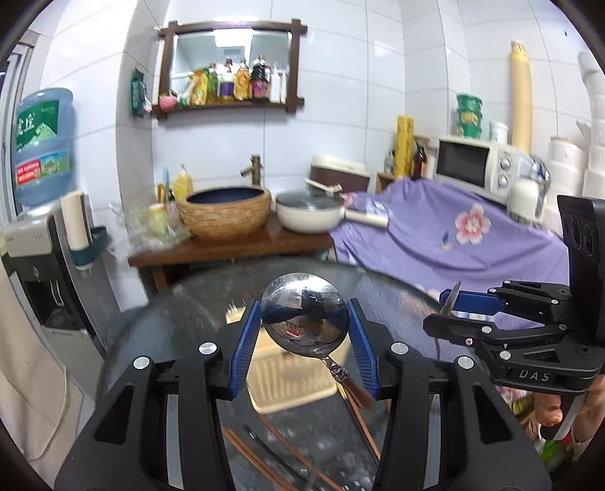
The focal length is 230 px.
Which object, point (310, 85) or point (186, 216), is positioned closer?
point (186, 216)

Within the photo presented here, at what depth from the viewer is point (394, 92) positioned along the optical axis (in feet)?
3.77

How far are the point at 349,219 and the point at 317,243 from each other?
0.533ft

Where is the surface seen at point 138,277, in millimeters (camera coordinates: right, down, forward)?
(-657, 132, 763)

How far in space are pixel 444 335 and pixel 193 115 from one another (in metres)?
1.23

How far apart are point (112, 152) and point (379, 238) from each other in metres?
1.05

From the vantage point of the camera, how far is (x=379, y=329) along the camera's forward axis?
0.300 ft

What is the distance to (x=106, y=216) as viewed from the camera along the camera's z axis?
0.63 meters

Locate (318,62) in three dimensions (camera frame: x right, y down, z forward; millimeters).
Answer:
(85, -977, 971)

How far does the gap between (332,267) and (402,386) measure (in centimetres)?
63.3

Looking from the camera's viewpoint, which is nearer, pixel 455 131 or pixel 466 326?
pixel 466 326

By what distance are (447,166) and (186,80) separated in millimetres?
1347

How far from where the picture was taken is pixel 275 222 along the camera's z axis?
3.353 ft

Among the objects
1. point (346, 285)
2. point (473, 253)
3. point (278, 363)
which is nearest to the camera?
point (278, 363)

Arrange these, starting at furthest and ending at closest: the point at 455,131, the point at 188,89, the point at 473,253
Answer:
the point at 455,131
the point at 188,89
the point at 473,253

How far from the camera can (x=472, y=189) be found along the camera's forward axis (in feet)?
2.62

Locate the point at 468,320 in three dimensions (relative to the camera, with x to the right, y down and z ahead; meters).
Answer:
(0.110, 0.051, 0.120)

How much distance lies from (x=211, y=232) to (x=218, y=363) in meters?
0.78

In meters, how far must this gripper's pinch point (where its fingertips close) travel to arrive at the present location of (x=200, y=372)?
0.07

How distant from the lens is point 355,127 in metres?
1.19

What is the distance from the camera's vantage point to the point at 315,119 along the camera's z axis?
111.1 cm

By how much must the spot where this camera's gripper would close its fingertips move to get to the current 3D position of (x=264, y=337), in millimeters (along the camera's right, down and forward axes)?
(-40, 64, 101)

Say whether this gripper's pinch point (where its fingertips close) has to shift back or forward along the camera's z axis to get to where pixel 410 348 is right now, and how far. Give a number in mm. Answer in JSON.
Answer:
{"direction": "back", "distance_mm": 56}

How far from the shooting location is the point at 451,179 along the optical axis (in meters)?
0.92

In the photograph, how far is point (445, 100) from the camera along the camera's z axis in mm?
896

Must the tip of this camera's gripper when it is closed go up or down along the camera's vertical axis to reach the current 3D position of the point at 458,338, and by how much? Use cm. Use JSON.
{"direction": "down", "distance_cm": 2.6}
